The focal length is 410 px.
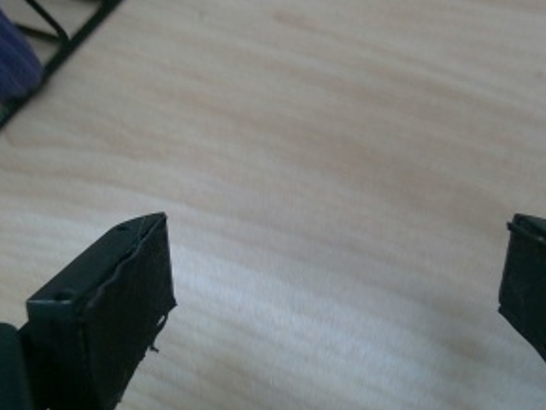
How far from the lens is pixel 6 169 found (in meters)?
0.171

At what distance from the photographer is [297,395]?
0.383ft

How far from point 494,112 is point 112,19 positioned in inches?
7.16

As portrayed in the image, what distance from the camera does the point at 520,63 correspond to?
161 millimetres

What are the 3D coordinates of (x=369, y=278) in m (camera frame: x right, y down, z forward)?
(0.031, 0.024, 0.129)

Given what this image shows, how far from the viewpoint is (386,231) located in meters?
0.136

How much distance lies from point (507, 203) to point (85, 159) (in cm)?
15.9

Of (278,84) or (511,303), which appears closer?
(511,303)

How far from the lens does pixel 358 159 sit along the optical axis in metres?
0.151

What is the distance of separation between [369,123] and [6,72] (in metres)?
0.150

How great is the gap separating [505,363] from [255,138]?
113mm

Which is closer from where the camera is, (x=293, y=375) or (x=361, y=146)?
(x=293, y=375)

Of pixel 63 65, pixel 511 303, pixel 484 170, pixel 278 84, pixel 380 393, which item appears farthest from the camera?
pixel 63 65

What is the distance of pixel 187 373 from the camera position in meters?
0.124

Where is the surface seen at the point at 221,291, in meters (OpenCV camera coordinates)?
(-0.016, 0.028, 0.134)

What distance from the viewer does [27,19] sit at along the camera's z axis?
0.215 metres

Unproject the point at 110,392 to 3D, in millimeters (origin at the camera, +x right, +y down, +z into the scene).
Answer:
(-27, 32, 71)

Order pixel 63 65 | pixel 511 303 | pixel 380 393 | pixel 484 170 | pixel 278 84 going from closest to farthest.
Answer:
pixel 511 303, pixel 380 393, pixel 484 170, pixel 278 84, pixel 63 65

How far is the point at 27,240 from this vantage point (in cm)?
15.3

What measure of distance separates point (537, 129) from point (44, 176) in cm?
19.0

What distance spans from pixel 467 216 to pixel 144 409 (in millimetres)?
118

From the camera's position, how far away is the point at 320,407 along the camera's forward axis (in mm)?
114

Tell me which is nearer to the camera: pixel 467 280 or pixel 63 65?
pixel 467 280
